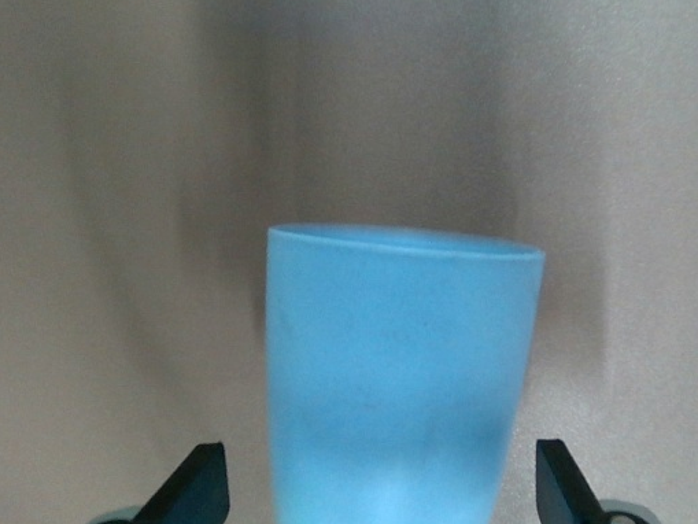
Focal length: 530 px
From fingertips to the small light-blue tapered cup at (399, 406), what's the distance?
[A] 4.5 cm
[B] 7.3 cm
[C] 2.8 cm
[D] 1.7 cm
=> A
